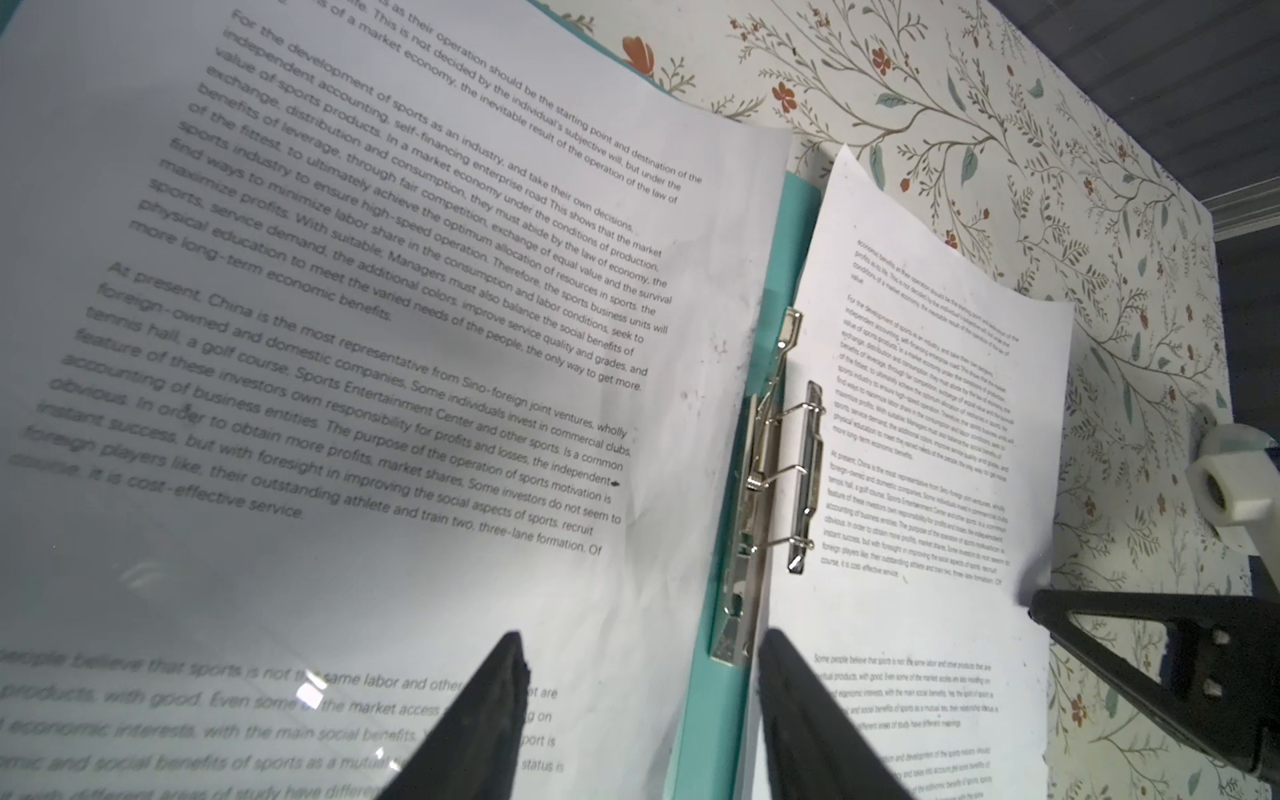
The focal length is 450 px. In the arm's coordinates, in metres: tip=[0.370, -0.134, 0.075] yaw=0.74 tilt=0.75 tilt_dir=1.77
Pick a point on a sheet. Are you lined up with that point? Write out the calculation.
Sheet: at (389, 254)
Where the gripper would land if lowered vertically: (555, 594)
Error right in the image ≈ -0.055 m
Error up in the image ≈ 0.098 m
Image right, in the arm's axes = (cos(yaw), sin(yaw)) = (cos(0.74), sin(0.74)) = (0.738, 0.674)
Image up, in the arm's axes = (-sin(yaw), cos(yaw)) = (-0.674, 0.738)
Move = error right × image right + error up × image up = -0.055 × (0.738, 0.674) + 0.098 × (-0.674, 0.738) = (-0.107, 0.035) m
New position = tip + move = (0.370, -0.134) + (-0.107, 0.035) = (0.263, -0.099) m
Distance to move = √((-0.107)² + 0.035²) = 0.113 m
Lined up (within 0.02 m)? 0.113 ≥ 0.02, so no
